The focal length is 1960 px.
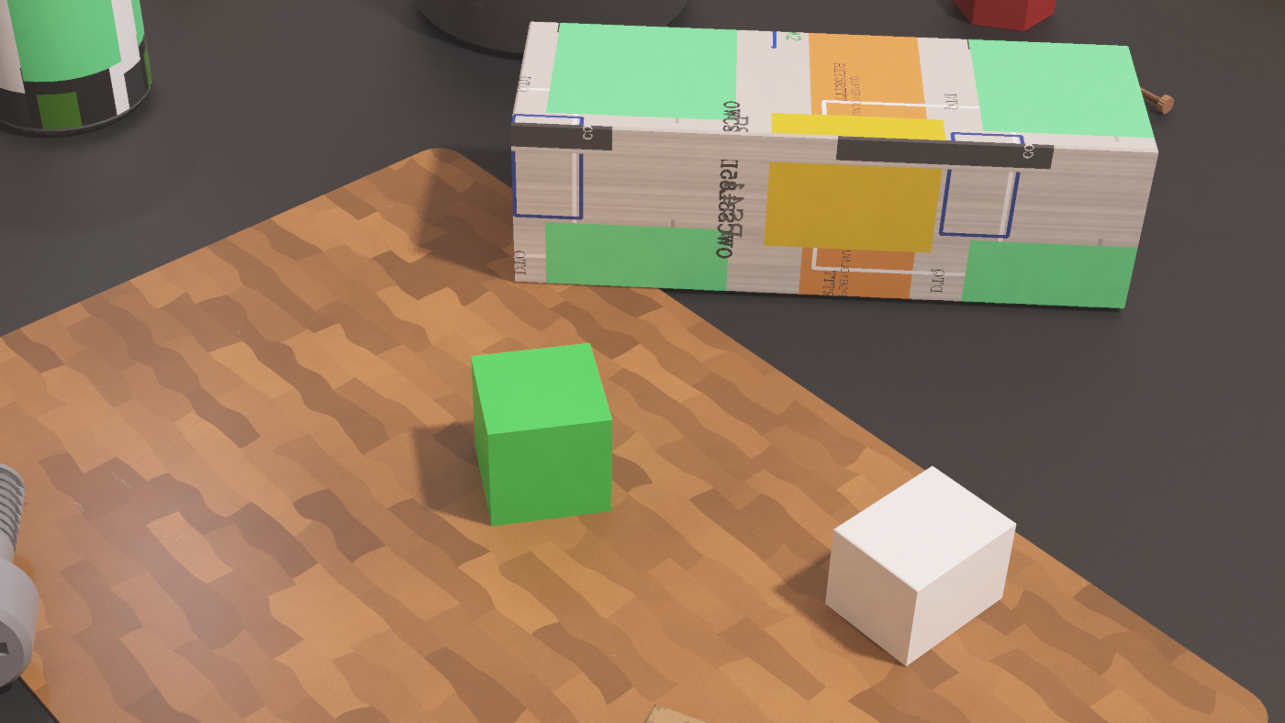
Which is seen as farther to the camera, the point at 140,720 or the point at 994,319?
the point at 994,319

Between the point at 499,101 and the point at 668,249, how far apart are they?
144 mm

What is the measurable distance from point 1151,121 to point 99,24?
1.353ft

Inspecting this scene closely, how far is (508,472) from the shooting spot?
584 millimetres

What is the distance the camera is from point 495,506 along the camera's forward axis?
0.592 meters

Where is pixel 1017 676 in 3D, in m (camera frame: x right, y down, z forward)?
(0.106, 0.089, 0.554)

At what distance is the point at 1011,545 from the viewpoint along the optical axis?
0.563 m

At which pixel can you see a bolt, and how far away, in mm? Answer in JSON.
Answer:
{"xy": [1161, 102], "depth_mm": 788}

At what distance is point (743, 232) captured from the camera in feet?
2.212

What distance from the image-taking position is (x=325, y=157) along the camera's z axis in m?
0.755

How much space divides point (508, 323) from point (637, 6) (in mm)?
196

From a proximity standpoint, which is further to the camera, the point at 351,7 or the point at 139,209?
the point at 351,7

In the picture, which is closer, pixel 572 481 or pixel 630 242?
pixel 572 481

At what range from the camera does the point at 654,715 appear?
455 mm

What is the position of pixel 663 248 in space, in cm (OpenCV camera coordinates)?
(0.7, -3.9, 68.0)

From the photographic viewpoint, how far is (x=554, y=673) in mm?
551

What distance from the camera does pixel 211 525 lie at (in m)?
0.595

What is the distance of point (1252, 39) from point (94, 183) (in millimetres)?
483

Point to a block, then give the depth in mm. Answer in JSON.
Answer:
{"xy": [919, 564], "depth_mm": 544}
